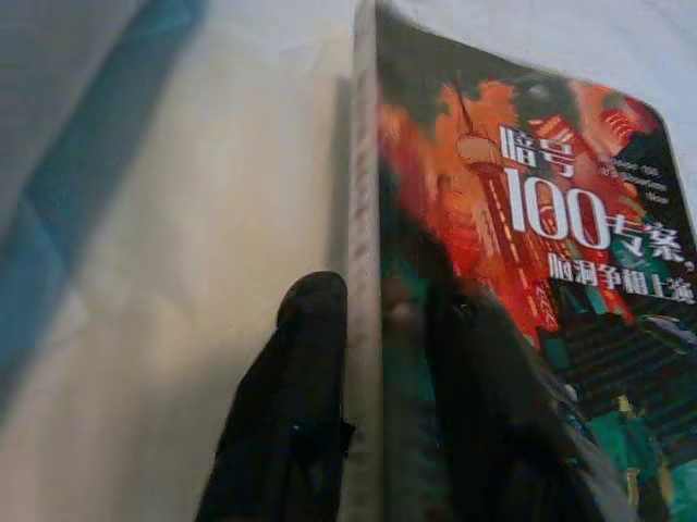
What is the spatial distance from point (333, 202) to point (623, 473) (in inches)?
4.29

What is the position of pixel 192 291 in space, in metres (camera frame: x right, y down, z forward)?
(-0.048, 0.009, 0.133)

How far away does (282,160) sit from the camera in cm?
15.8

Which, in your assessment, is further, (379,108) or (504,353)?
(379,108)

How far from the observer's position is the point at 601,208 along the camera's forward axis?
0.145 m

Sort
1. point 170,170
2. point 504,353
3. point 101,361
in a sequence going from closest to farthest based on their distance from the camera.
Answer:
point 504,353
point 101,361
point 170,170

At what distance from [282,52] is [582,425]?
17.3 centimetres

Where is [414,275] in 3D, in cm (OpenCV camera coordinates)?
(1.5, 0.3, 10.3)

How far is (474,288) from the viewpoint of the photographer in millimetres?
86

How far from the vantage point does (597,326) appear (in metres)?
0.124

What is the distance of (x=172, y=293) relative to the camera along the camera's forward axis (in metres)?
0.132

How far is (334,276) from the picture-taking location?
0.313 feet

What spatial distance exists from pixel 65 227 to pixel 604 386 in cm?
16.0

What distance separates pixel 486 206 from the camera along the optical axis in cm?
12.9

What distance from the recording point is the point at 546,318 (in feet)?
0.388

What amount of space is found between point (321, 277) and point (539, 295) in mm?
64

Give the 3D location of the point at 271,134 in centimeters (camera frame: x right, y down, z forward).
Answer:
(-2.9, -4.7, 16.3)

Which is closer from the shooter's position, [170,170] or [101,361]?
[101,361]

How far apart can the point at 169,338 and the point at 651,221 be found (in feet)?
0.523

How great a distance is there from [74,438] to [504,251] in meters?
0.123

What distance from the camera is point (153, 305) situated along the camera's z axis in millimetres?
130

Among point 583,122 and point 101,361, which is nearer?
point 101,361

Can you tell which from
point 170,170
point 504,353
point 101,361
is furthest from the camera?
point 170,170
